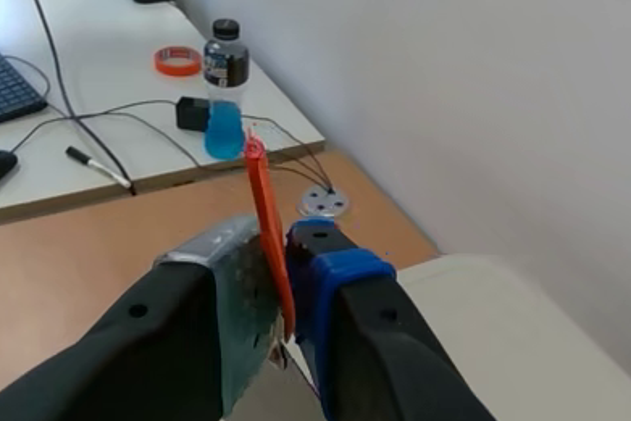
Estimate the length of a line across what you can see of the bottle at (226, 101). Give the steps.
Real size: about 22.6 cm
Opposite edges: (226, 20), (226, 158)
Size in the image = 158 - 20 = 138 px
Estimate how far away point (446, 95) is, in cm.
85.0
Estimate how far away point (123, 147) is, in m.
1.024
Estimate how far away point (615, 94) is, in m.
0.633
